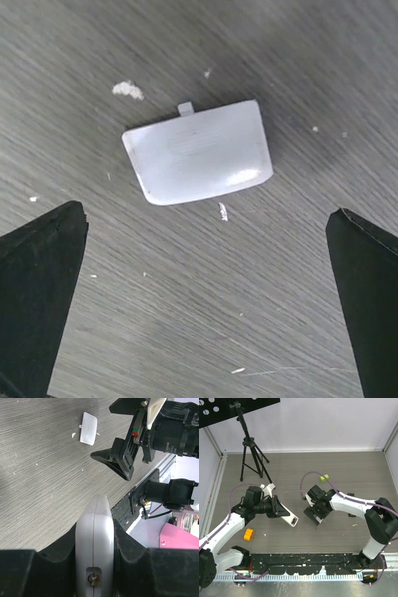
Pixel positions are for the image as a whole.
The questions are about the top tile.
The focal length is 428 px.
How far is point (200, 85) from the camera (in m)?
0.144
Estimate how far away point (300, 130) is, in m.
0.156
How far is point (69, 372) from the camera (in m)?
0.242
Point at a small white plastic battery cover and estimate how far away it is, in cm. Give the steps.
Position in the image: (197, 153)
Opposite edges: (132, 167), (264, 134)
Apparent span = √((264 - 132)² + (167 - 134)²) = 136 px
True span ≈ 4.9 cm
Depth = focal length × true span / apparent span = 428 × 4.9 / 136 = 15.4 cm
